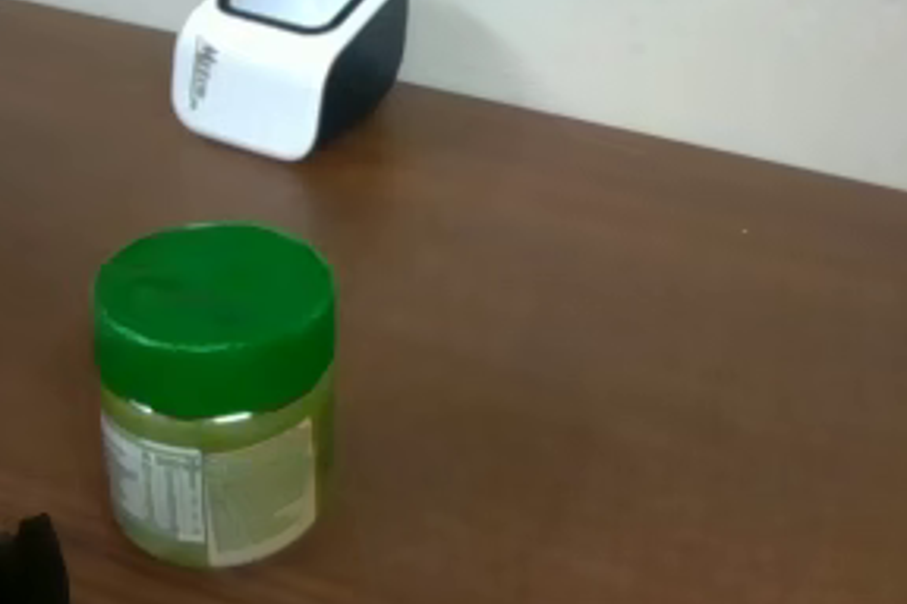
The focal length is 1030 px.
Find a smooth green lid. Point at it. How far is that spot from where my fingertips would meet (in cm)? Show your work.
Where the fingertips would meet: at (543, 598), depth ≈ 9.5 cm
Smooth green lid: at (215, 294), depth ≈ 28.0 cm
Ahead = object depth - fingertip depth = 28.0 - 9.5 = 18.5 cm
Right of the fingertips ≈ -9.0 cm
Down from the fingertips ≈ -1.5 cm
Straight-line distance = sqrt(ahead^2 + right^2 + down^2) = sqrt(18.5^2 + (-9.0)^2 + (-1.5)^2) = 20.6 cm
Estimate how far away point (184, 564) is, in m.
0.296
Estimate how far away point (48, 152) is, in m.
0.512
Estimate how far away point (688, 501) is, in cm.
35.4
